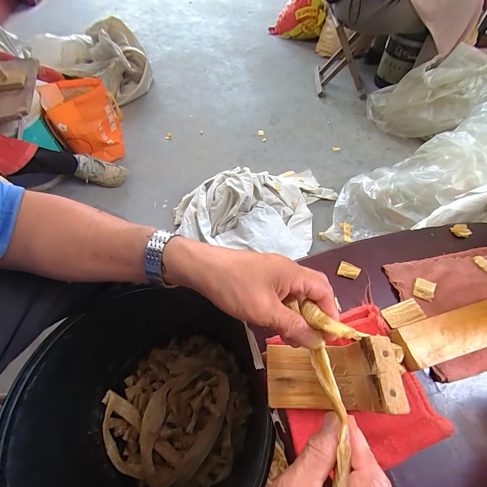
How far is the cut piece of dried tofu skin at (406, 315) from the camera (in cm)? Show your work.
Edges: (384, 320), (420, 307)
True span ≈ 4.8 cm
Apparent span = sqrt((420 - 384)^2 + (320 - 307)^2) = 38 px
Focal length ≈ 260 px
Distance = focal length * true span / apparent span = 260 * 4.8 / 38 = 32.8 cm
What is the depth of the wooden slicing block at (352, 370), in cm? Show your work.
Edges: (267, 374), (401, 374)
True span ≈ 12.9 cm
Apparent span = 401 - 267 = 134 px
Distance = focal length * true span / apparent span = 260 * 12.9 / 134 = 25.0 cm
